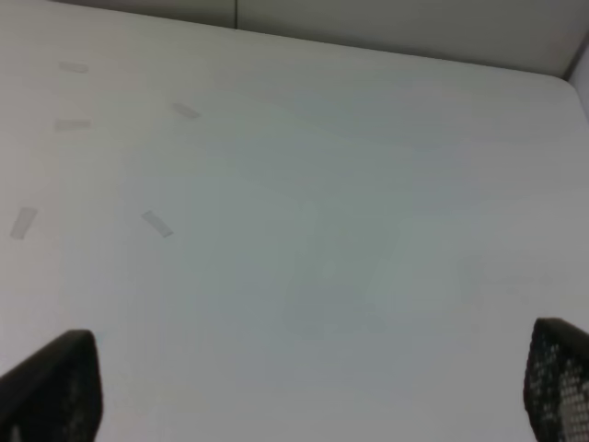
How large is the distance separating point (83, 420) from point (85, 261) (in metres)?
0.347

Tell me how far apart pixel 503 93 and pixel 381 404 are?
42.0 centimetres

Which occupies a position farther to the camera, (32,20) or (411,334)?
(32,20)

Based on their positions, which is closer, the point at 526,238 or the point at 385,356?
the point at 385,356

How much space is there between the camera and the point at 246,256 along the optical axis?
0.456 m

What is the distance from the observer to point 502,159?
1.892 feet

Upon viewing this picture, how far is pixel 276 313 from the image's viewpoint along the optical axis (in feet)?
1.400

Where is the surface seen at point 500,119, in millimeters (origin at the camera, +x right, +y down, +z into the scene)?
(224, -112, 621)

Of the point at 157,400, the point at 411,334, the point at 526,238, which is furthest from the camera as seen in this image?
the point at 526,238

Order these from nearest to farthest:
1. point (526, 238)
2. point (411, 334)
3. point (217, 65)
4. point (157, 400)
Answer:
point (157, 400), point (411, 334), point (526, 238), point (217, 65)

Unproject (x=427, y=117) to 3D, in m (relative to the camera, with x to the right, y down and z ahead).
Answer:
(0.141, -0.112, 0.606)

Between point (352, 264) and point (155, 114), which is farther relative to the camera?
point (155, 114)

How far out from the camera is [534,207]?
538 millimetres

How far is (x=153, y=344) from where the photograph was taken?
0.396 meters

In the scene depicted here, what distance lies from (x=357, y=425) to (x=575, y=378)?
29.9 centimetres

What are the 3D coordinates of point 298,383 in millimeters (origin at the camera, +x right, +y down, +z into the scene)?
(2, 113, 393)

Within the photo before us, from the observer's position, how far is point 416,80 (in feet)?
2.120

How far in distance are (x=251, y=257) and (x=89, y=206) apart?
141 millimetres

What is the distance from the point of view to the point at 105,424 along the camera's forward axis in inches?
14.04

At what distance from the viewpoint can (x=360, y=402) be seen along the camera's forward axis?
0.390 meters

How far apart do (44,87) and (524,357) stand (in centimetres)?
49.4

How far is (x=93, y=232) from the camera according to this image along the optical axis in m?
0.450

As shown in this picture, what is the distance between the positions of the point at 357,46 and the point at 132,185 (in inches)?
13.57
